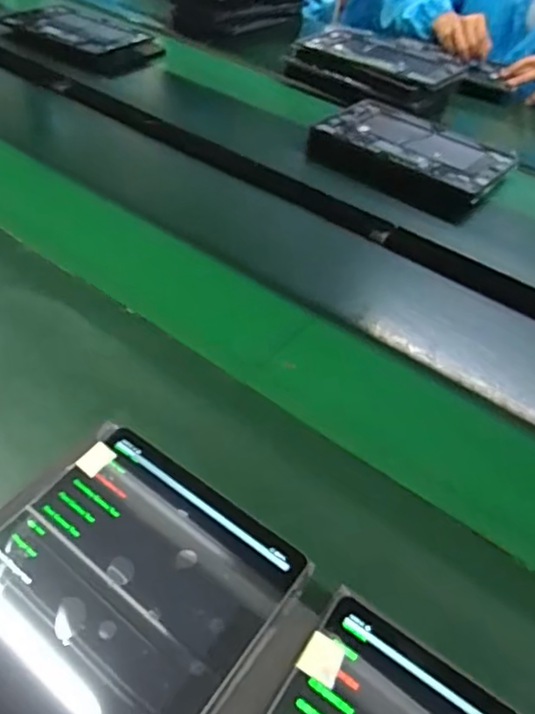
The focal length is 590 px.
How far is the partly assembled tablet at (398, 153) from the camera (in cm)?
84.5
